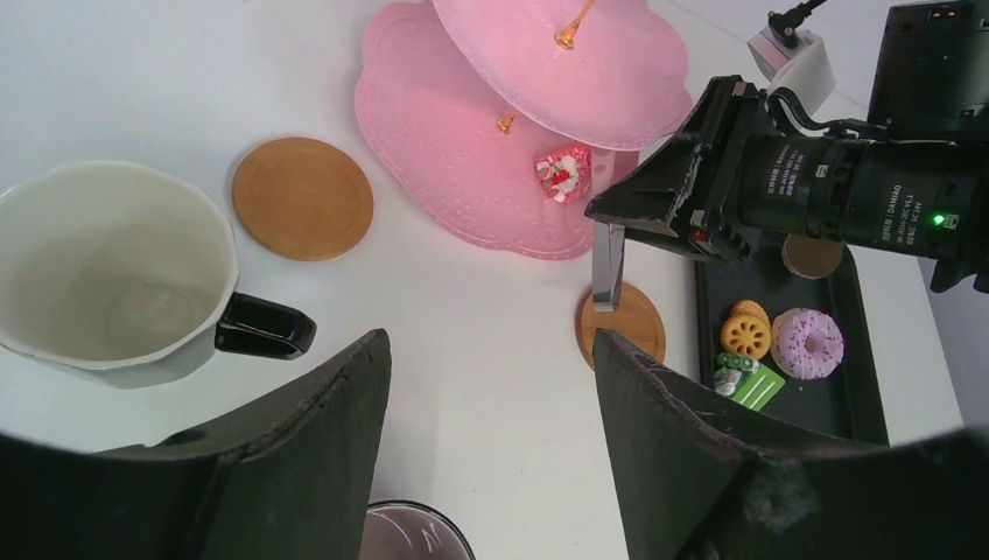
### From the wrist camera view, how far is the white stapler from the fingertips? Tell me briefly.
There isn't a white stapler in this view.

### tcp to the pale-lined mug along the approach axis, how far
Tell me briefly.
The pale-lined mug: 3.3 in.

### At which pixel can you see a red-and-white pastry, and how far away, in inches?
562,173, 16.8 in

